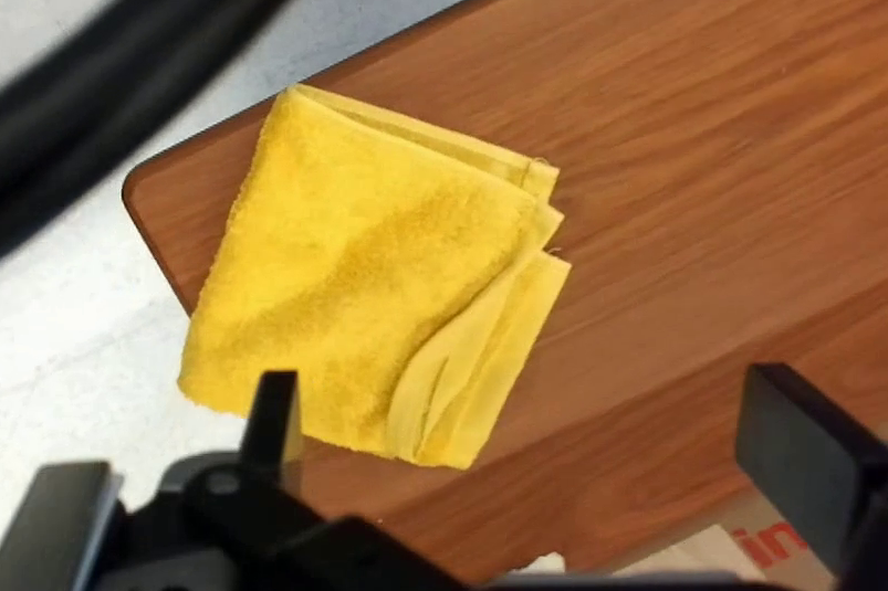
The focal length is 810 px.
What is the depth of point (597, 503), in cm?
46.2
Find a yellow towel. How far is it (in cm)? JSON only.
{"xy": [385, 280], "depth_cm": 40.5}
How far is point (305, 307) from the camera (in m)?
0.407
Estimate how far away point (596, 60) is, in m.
0.402
